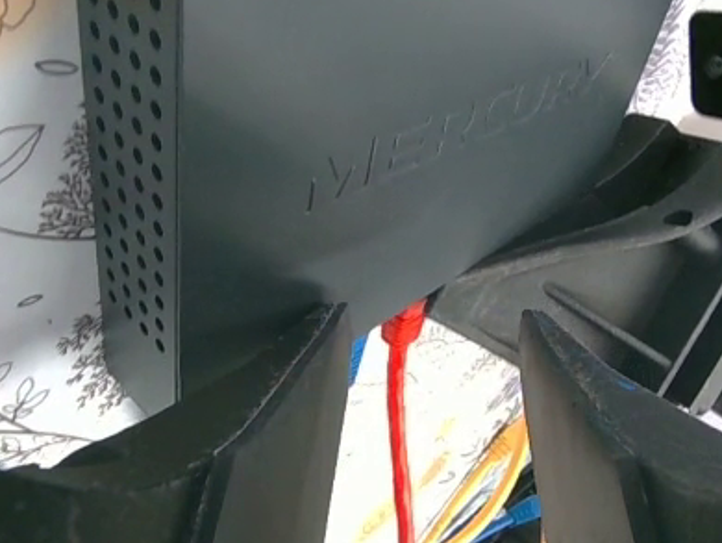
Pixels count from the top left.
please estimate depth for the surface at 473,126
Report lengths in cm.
15.1

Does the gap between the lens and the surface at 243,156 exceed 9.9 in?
nope

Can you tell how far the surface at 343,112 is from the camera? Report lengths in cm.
11.7

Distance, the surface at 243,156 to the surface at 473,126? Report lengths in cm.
6.1

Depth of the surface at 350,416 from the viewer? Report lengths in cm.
25.6

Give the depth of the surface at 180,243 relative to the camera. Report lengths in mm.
108

